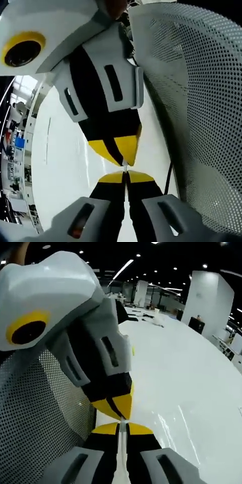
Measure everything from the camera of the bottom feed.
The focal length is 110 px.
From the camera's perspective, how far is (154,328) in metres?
0.710

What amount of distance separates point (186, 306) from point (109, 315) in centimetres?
322.4

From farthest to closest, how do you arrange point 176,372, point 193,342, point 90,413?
point 193,342 > point 176,372 > point 90,413

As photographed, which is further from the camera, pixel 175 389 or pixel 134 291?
pixel 134 291

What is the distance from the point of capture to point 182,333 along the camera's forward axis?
2.646ft

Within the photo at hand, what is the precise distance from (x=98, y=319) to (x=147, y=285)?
5.779 metres

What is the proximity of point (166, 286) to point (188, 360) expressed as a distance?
539.0 cm

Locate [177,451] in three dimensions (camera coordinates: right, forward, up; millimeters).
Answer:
(115, 133, -175)

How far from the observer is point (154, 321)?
0.796 metres

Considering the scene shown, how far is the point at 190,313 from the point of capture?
2.126m

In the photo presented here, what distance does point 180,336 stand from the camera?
28.39 inches

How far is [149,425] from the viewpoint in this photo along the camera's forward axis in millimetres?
185

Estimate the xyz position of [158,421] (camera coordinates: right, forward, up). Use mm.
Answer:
(80, 192, -124)

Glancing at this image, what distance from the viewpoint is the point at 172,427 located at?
18.0 cm

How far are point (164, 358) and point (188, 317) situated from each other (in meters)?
2.725

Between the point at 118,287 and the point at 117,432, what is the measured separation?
5861 millimetres

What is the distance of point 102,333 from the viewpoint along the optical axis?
0.260 feet

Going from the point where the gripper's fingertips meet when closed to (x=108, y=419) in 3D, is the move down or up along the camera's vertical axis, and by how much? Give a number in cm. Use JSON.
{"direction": "down", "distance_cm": 4.5}

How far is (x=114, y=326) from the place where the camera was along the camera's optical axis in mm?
75

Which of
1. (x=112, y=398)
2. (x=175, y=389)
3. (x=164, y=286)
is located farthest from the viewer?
(x=164, y=286)

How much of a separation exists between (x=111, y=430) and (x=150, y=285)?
579.0 centimetres

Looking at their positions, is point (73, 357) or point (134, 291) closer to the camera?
point (73, 357)

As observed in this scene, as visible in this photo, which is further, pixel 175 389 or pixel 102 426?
pixel 175 389

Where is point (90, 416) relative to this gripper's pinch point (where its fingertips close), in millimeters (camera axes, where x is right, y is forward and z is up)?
(-73, 64, -40)

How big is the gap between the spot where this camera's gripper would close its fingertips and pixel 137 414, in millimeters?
94

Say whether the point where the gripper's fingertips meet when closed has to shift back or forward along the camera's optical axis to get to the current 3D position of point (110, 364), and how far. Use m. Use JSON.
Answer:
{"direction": "back", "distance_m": 0.031}

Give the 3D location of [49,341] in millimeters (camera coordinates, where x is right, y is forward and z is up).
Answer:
(-68, 84, 22)
